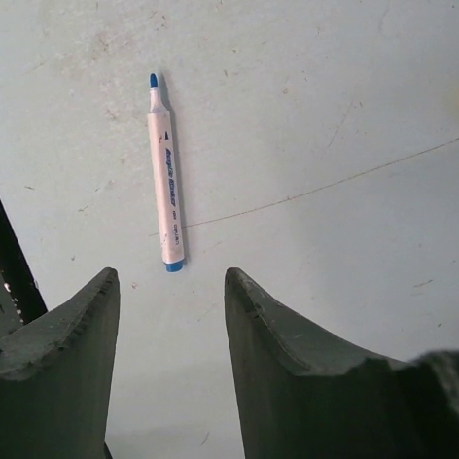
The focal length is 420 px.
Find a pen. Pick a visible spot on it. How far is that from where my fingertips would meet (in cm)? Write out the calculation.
Where the fingertips would meet: at (170, 276), depth ≈ 14.9 cm
Pen: at (158, 118), depth ≈ 22.8 cm
Forward = object depth - fingertip depth = 22.8 - 14.9 = 7.9 cm
Right of the fingertips ≈ -0.7 cm
Down from the fingertips ≈ -7.7 cm
Total distance = sqrt(forward^2 + right^2 + down^2) = sqrt(7.9^2 + (-0.7)^2 + (-7.7)^2) = 11.1 cm
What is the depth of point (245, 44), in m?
0.214
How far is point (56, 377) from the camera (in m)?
0.072
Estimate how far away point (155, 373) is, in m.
0.284
